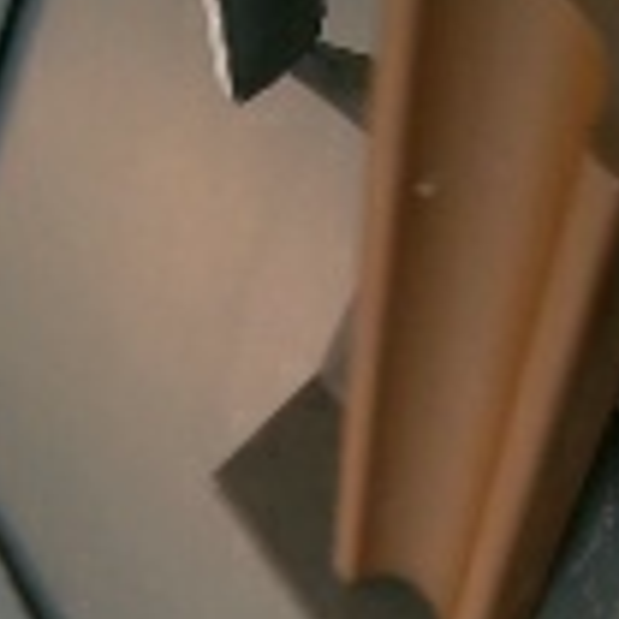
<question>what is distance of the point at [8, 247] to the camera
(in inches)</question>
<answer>14.9 in.</answer>
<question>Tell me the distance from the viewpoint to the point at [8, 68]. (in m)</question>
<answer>0.374 m.</answer>
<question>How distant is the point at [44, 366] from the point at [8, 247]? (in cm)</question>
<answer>3.9 cm.</answer>
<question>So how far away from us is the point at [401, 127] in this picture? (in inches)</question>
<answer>6.0 in.</answer>
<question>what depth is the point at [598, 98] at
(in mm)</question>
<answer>127 mm.</answer>
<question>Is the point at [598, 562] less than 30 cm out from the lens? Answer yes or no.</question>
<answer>Yes.</answer>
